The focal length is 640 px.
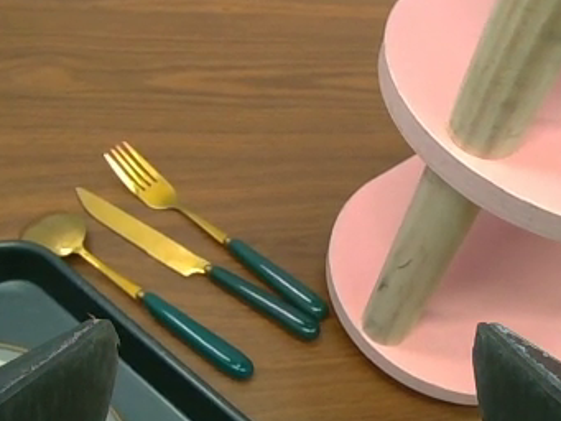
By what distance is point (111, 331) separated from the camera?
0.148 metres

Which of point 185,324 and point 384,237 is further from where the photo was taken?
point 384,237

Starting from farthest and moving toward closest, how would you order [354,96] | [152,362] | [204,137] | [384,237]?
1. [354,96]
2. [204,137]
3. [384,237]
4. [152,362]

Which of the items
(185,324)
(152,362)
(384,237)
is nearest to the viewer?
(152,362)

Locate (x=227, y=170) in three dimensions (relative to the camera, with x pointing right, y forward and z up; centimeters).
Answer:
(-3.8, 48.1, 3.0)

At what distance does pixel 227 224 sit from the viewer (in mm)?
451

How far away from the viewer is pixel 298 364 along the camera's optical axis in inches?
15.38

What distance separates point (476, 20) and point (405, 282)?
0.426ft

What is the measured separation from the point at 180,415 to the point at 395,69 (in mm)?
224

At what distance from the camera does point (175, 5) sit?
59.9cm

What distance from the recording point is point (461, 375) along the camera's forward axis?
14.28 inches

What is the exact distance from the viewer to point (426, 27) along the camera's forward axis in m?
0.289

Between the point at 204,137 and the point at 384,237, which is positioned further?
the point at 204,137

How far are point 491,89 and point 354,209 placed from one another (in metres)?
0.215

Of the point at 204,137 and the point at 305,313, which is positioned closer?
the point at 305,313

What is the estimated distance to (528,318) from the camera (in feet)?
1.282

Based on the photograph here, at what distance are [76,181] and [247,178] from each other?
120mm

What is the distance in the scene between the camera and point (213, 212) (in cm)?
45.5

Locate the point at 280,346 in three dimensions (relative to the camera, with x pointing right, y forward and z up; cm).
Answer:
(0.0, 39.7, -8.4)

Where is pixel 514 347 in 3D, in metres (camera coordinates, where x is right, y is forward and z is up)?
(0.045, 0.120, -0.026)

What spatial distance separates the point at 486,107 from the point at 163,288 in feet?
0.832

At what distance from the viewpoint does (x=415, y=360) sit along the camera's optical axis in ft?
1.201

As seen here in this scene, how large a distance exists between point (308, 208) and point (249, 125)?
91 millimetres
